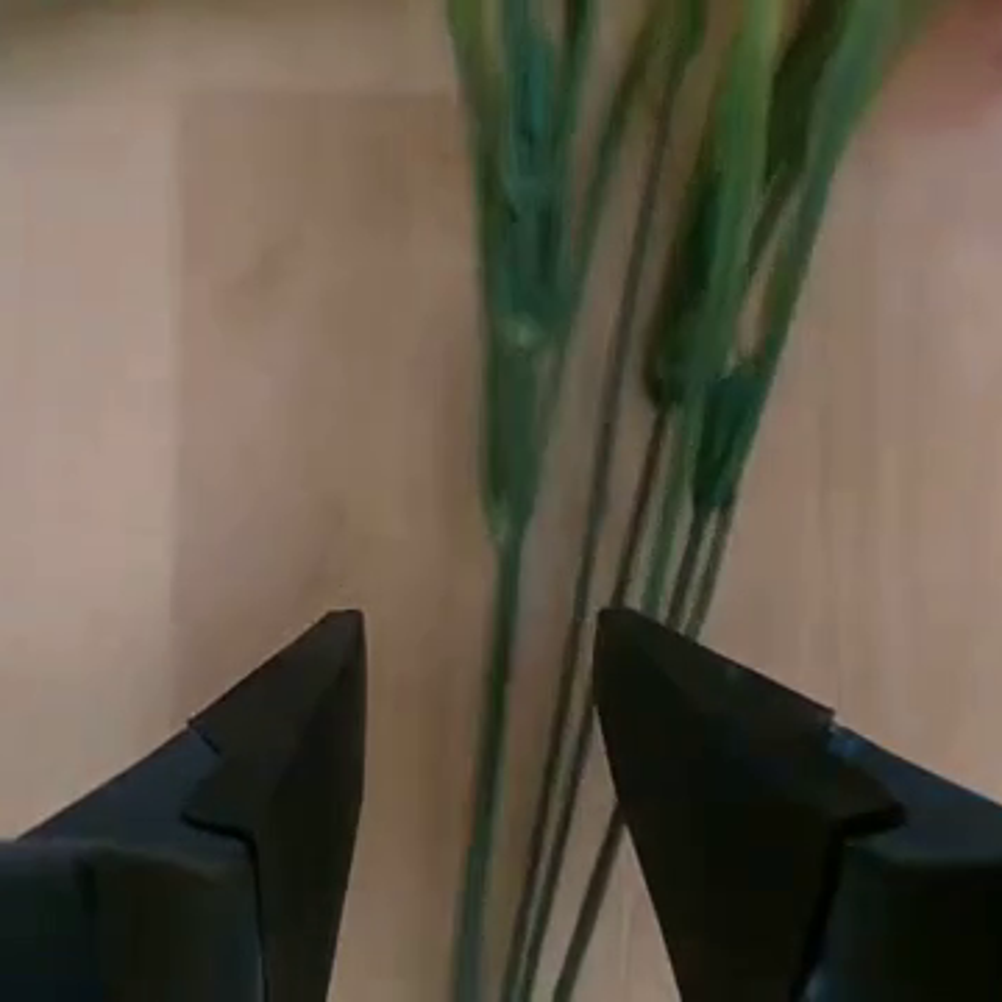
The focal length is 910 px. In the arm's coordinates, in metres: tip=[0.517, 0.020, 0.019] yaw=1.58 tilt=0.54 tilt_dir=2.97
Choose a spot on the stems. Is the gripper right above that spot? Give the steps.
Stems: at (505, 608)
Spot straight below the gripper: (464, 668)
Error right in the image ≈ 0.005 m
Error up in the image ≈ 0.008 m
Image right, in the arm's axes = (cos(yaw), sin(yaw)) = (cos(1.58), sin(1.58)) = (-0.009, 1.000)
Image up, in the arm's axes = (-sin(yaw), cos(yaw)) = (-1.000, -0.009)
Move = error right * image right + error up * image up = 0.005 * (-0.009, 1.000) + 0.008 * (-1.000, -0.009) = (-0.008, 0.005) m
Target = tip + move = (0.517, 0.020) + (-0.008, 0.005) = (0.509, 0.025) m
Length of the move = sqrt((-0.008)^2 + 0.005^2) = 0.009 m
Lined up (within 0.02 m)? 0.009 < 0.02, so yes
